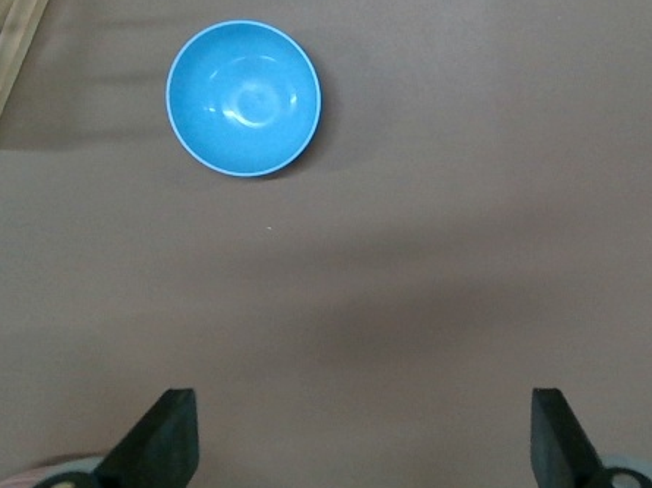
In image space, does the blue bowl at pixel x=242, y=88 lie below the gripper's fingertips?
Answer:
No.
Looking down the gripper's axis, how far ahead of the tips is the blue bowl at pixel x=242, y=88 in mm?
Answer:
379 mm.
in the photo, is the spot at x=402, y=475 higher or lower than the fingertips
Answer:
Lower.
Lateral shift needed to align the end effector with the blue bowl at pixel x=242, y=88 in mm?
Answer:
Left by 139 mm.
